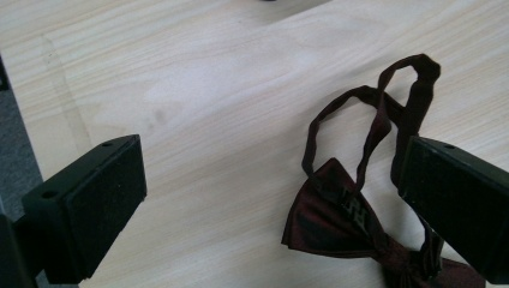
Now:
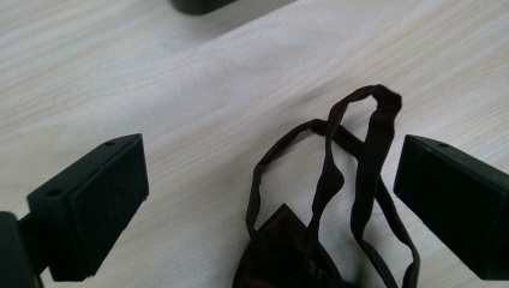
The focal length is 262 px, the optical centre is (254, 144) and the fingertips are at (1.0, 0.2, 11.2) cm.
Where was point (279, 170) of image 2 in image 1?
[329, 129]
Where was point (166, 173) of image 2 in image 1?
[233, 125]
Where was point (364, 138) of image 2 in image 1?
[405, 104]
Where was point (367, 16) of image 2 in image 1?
[410, 8]
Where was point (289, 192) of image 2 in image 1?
[338, 148]
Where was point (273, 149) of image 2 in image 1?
[326, 110]
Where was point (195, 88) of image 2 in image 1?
[262, 58]
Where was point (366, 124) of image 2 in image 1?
[406, 96]
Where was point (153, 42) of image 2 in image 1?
[231, 20]
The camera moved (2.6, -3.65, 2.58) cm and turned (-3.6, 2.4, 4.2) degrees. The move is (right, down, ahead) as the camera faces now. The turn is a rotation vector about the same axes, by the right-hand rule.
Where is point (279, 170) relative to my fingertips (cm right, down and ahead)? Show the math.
Same point in image 1: (329, 129)
Lens distortion: small
With the camera's turn undone = (329, 129) rotated by (3.6, -2.4, -4.2) degrees = (316, 108)
Parallax in y = 108 - 170 = -62 px
Pixels from centre = 108 - 144 = -36 px
Depth = (focal length * move down - pixels from centre * move ahead) / parallax = (262 * (-3.65) - (-36) * 2.58) / (-62) = (-956.3 - (-92.88)) / (-62) = -863.42 / (-62) = 13.9 cm
Right of the camera = (x - centre x) * depth / focal length = (279 - 254) * 13.9 / 262 = 1.3 cm
Down from the camera = (y - centre y) * depth / focal length = (170 - 144) * 13.9 / 262 = 1.4 cm
Offset = (right, down, depth) - fingertips = (1.3, 1.4, 13.9) - (1.0, 0.2, 11.2) = (0.3, 1.2, 2.7) cm
Between the fingers? no
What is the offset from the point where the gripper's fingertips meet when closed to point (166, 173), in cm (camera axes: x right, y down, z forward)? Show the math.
Same point in image 1: (233, 125)
Lens distortion: small
With the camera's turn undone = (233, 125) rotated by (3.6, -2.4, -4.2) degrees = (220, 110)
Parallax in y = 110 - 173 = -63 px
Pixels from centre = 110 - 144 = -34 px
Depth = (focal length * move down - pixels from centre * move ahead) / parallax = (262 * (-3.65) - (-34) * 2.58) / (-63) = (-956.3 - (-87.72)) / (-63) = -868.58 / (-63) = 13.8 cm
Right of the camera = (x - centre x) * depth / focal length = (166 - 254) * 13.8 / 262 = -4.6 cm
Down from the camera = (y - centre y) * depth / focal length = (173 - 144) * 13.8 / 262 = 1.5 cm
Offset = (right, down, depth) - fingertips = (-4.6, 1.5, 13.8) - (1.0, 0.2, 11.2) = (-5.6, 1.3, 2.6) cm
Between the fingers? no
